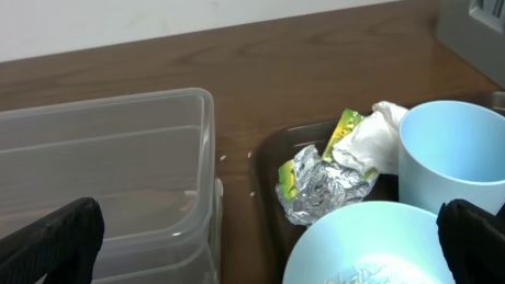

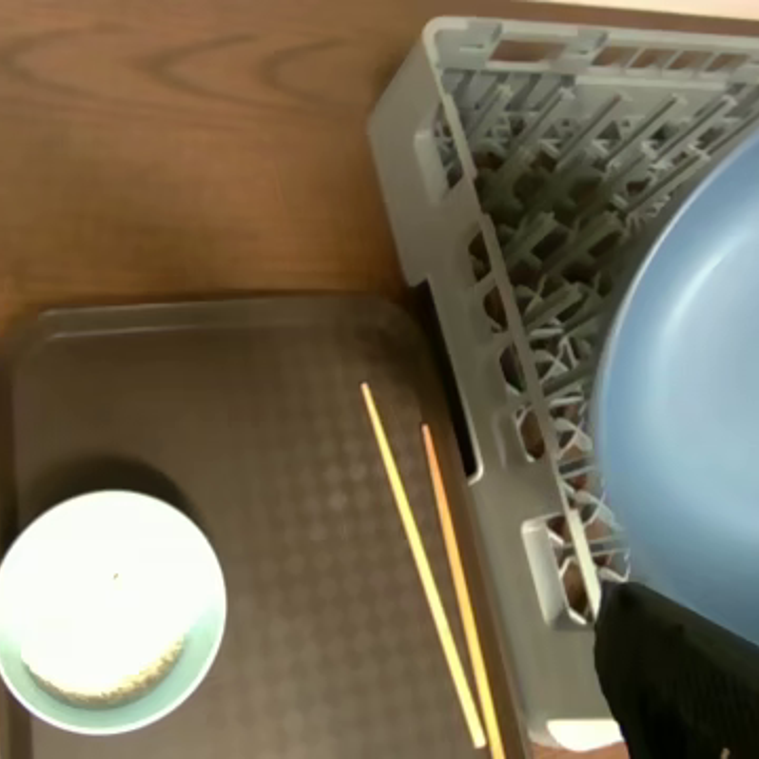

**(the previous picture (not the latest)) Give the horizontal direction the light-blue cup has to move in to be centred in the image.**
Left.

